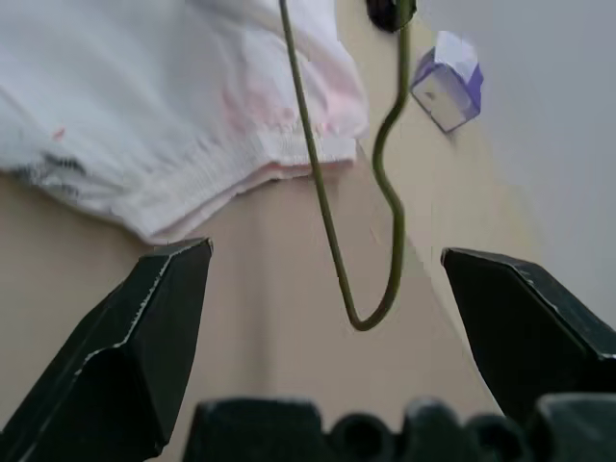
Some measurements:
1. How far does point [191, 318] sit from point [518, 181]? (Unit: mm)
748 mm
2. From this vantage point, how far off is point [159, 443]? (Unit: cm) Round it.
7 cm
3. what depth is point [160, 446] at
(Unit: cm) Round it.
7 cm
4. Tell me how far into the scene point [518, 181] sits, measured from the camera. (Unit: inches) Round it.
27 in
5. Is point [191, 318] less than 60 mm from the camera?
no
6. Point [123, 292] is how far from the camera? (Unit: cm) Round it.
7 cm
